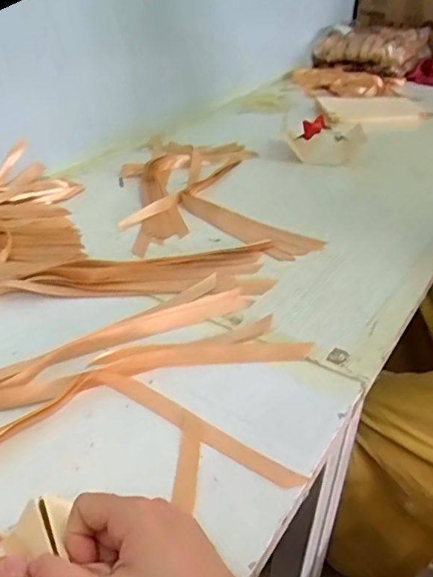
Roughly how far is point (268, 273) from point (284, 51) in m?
1.02

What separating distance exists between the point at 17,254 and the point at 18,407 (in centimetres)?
29.3

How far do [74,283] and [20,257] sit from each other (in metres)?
0.11

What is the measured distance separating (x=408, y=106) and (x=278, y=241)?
0.61 metres

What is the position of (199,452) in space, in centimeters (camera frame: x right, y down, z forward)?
(-1.6, 15.5, 50.8)

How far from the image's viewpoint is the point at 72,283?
0.71 m

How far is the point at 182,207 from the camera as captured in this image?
2.953 feet

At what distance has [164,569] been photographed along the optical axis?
13.23 inches

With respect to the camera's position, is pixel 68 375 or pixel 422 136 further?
pixel 422 136

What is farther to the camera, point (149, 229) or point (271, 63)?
point (271, 63)

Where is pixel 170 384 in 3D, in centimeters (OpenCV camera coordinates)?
(-4.9, 10.2, 57.5)

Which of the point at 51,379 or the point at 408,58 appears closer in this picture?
the point at 51,379

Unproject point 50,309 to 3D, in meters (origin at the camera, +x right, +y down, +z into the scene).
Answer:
(-0.202, 0.026, 0.670)

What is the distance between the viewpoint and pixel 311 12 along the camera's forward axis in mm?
1537

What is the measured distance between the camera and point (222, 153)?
1100 millimetres

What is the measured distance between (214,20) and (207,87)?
0.17 m

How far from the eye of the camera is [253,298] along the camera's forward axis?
701mm

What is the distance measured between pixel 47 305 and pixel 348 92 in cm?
105.3

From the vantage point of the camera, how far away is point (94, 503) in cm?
37.3

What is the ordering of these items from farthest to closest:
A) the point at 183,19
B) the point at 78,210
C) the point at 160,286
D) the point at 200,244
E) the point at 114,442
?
the point at 183,19
the point at 78,210
the point at 200,244
the point at 160,286
the point at 114,442

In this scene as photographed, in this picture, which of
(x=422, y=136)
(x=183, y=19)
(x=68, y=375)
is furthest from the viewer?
(x=183, y=19)

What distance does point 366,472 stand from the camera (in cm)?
89.5

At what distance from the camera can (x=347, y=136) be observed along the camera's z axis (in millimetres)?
1080
